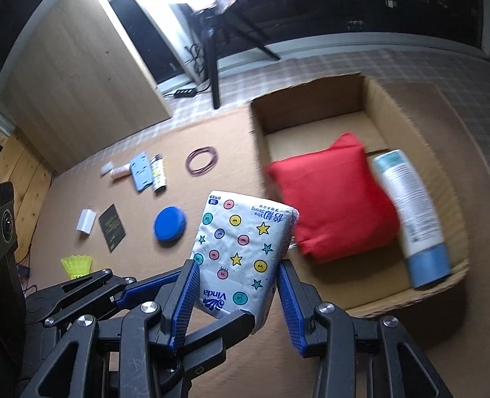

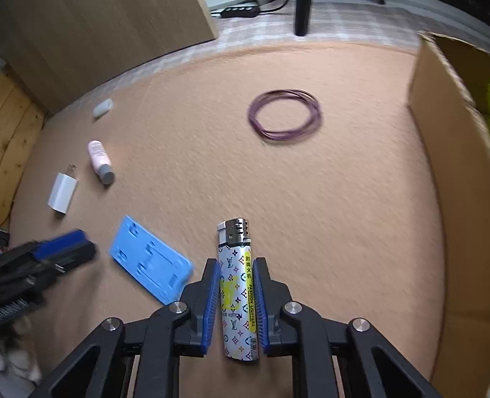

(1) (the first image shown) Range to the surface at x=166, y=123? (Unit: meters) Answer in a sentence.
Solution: That's 0.438 m.
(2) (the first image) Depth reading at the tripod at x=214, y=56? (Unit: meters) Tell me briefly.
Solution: 0.338 m or so.
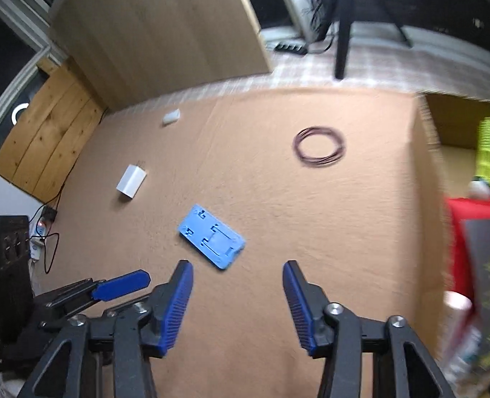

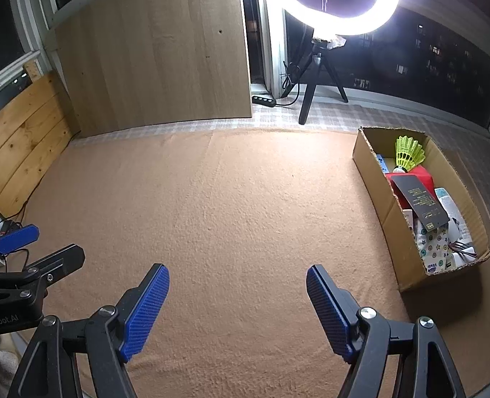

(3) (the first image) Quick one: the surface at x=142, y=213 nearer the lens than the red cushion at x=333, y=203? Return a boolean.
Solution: False
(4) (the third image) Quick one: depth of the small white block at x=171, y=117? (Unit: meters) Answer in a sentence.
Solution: The small white block at x=171, y=117 sits about 0.361 m away.
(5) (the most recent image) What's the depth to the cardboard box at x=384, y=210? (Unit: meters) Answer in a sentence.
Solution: It's 0.262 m away.
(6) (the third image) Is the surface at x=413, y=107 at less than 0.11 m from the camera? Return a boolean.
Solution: False
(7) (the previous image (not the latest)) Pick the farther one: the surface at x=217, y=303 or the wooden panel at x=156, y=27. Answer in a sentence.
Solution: I'd go with the wooden panel at x=156, y=27.
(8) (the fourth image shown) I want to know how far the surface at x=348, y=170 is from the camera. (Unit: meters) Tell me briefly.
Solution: Maybe 0.349 m.
